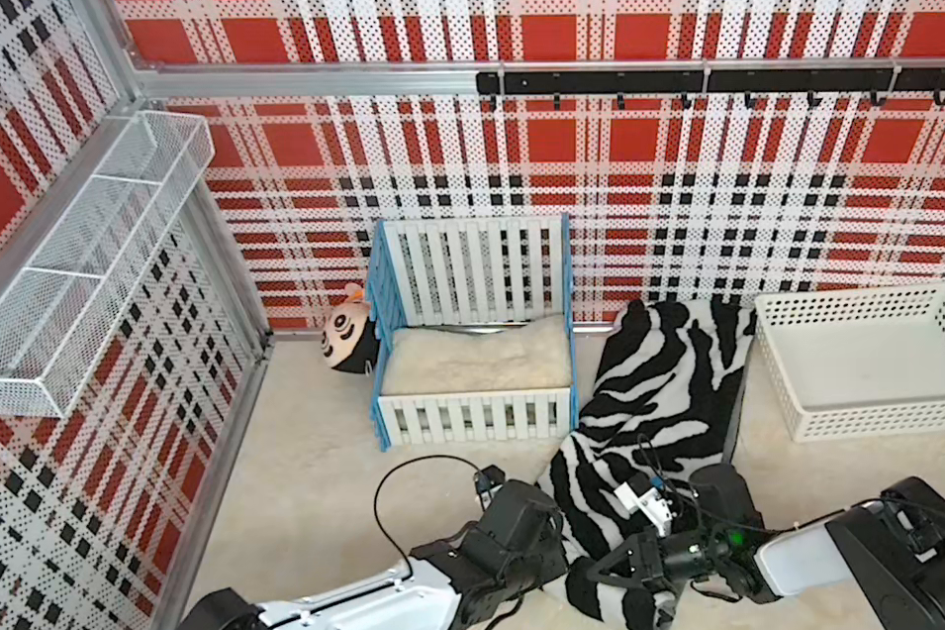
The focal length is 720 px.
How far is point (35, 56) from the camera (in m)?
0.771
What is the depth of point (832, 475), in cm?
107.1
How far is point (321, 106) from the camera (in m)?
0.966
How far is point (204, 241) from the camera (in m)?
1.073
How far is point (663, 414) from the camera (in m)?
1.094
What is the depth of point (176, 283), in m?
1.051
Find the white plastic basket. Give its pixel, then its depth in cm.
(942, 375), 118.2 cm
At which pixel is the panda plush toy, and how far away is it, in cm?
(348, 340), 111.3 cm
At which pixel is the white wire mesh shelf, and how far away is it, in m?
(96, 274), 0.709 m
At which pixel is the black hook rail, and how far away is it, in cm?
(882, 82), 90.5 cm
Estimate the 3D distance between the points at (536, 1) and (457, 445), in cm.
60.1
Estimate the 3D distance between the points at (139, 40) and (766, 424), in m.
0.987
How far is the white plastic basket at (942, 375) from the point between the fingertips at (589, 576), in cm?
69.4
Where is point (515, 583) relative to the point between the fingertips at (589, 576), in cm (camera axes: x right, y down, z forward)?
-7.9, -3.5, -17.7
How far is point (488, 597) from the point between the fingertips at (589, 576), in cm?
27.6
